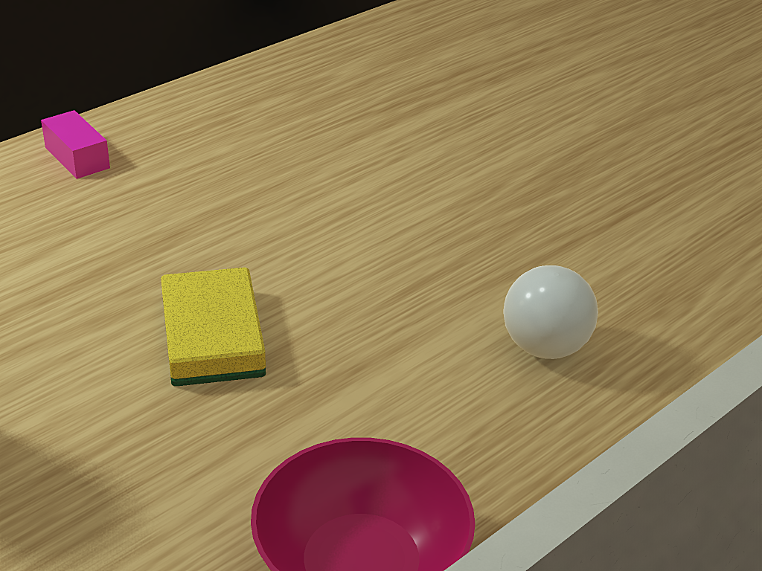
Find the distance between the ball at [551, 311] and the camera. 832 millimetres
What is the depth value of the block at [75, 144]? 1035 millimetres
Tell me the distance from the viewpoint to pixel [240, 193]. 1034 millimetres
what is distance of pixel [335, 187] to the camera 1047 millimetres
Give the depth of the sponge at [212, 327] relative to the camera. 853 millimetres
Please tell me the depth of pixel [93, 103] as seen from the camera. 2438 millimetres
